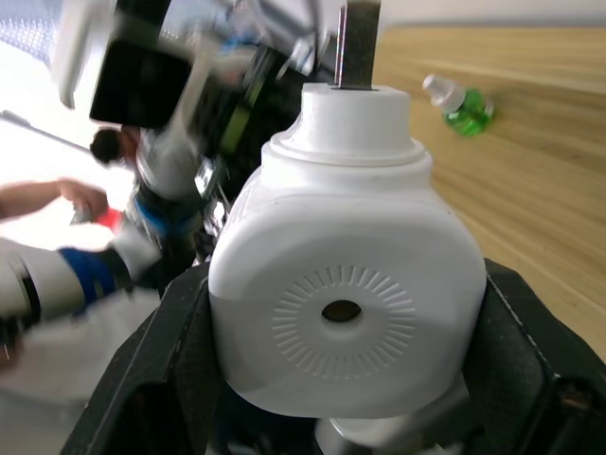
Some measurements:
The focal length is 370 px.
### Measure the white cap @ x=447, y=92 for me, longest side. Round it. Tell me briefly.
Maybe 0.04 m.

